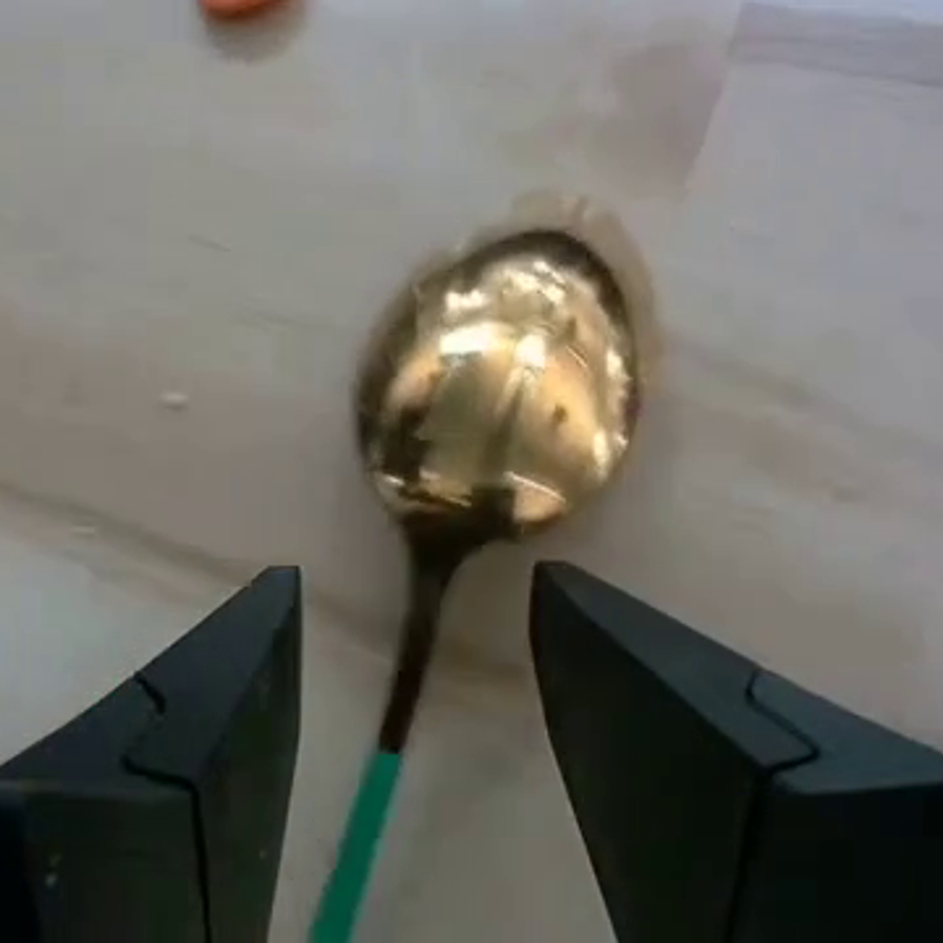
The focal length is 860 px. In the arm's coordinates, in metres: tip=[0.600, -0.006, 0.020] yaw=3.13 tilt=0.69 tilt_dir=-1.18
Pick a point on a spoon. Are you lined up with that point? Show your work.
Spoon: pixel (504, 375)
Where the gripper would land if lowered vertically: (464, 627)
Error right in the picture: about 0.009 m
Error up in the picture: about 0.034 m
Picture right, in the arm's axes = (cos(yaw), sin(yaw)) = (cos(3.13), sin(3.13)) = (-1.000, 0.012)
Picture up, in the arm's axes = (-sin(yaw), cos(yaw)) = (-0.012, -1.000)
Move = error right * picture right + error up * picture up = 0.009 * (-1.000, 0.012) + 0.034 * (-0.012, -1.000) = (-0.009, -0.034) m
Target = tip + move = (0.600, -0.006) + (-0.009, -0.034) = (0.591, -0.040) m
Length of the move = sqrt((-0.009)^2 + (-0.034)^2) = 0.035 m
Lined up (within 0.02 m)? 0.035 >= 0.02, so no
